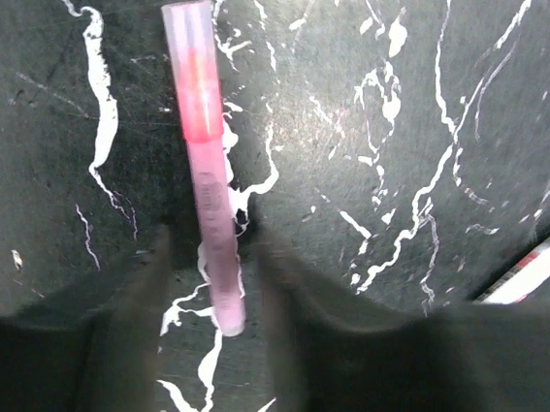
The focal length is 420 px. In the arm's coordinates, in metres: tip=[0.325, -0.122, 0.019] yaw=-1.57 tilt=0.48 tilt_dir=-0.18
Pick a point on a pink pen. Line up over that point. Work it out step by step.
Pink pen: pixel (186, 16)
Going straight down, the gripper lands at: (210, 233)
Gap right in the picture ~ -0.007 m
Gap up in the picture ~ 0.072 m
Picture right, in the arm's axes = (cos(yaw), sin(yaw)) = (cos(-1.57), sin(-1.57)) = (0.001, -1.000)
Picture up, in the arm's axes = (-sin(yaw), cos(yaw)) = (1.000, 0.001)
Move = gap right * picture right + gap up * picture up = -0.007 * (0.001, -1.000) + 0.072 * (1.000, 0.001) = (0.072, 0.007) m
Target = tip + move = (0.325, -0.122) + (0.072, 0.007) = (0.397, -0.115) m
Length of the move = sqrt(0.072**2 + 0.007**2) = 0.072 m
Lined up already (within 0.02 m)? 0.072 >= 0.02, so no
